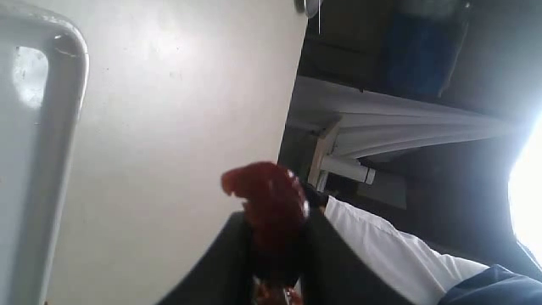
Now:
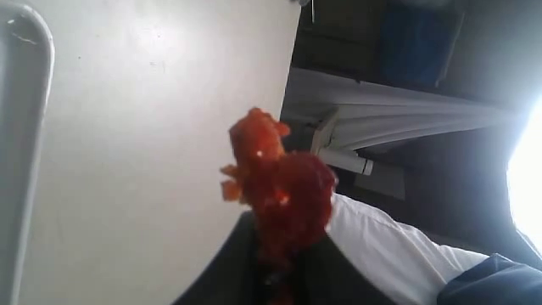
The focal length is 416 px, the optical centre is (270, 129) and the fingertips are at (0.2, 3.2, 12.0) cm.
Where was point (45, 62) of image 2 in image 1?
[80, 73]
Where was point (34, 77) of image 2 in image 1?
[71, 87]
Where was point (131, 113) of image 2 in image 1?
[150, 120]
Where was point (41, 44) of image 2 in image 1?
[78, 57]
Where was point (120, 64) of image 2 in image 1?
[143, 74]
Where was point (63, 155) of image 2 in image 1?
[90, 158]
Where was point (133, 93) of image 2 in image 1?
[153, 102]
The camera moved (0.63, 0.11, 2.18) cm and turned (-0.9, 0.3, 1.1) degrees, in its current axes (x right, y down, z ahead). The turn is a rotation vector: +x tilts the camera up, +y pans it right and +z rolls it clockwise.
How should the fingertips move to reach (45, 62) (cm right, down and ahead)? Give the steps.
Match in image 1: (80, 73)
Lens distortion: small
Without the rotation = (80, 73) rotated by (0.9, -0.3, -1.1) degrees = (76, 70)
Shift in x = 76 - 45 = 31 px
Pixels from centre = 76 - 270 = -194 px
Depth = (focal length * move right - pixels from centre * move ahead) / shift = (416 * 0.63 - (-194) * 2.18) / 31 = (262.08 - (-422.92)) / 31 = 685 / 31 = 22.1 cm
Right of the camera ~ -11.8 cm
Down from the camera ~ -3.5 cm
From the fingertips = (right, down, depth) - fingertips = (-11.8, -3.5, 22.1) - (0.2, 3.2, 12.0) = (-12.0, -6.7, 10.1) cm
Between the fingers? no
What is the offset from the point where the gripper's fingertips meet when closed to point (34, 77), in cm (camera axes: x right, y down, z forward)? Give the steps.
Match in image 1: (71, 87)
Lens distortion: small
Without the rotation = (71, 87) rotated by (0.9, -0.3, -1.1) degrees = (67, 84)
Shift in x = 67 - 34 = 33 px
Pixels from centre = 67 - 270 = -203 px
Depth = (focal length * move right - pixels from centre * move ahead) / shift = (416 * 0.63 - (-203) * 2.18) / 33 = (262.08 - (-442.54)) / 33 = 704.62 / 33 = 21.4 cm
Right of the camera ~ -12.0 cm
Down from the camera ~ -2.6 cm
From the fingertips = (right, down, depth) - fingertips = (-12.0, -2.6, 21.4) - (0.2, 3.2, 12.0) = (-12.2, -5.8, 9.4) cm
Between the fingers? no
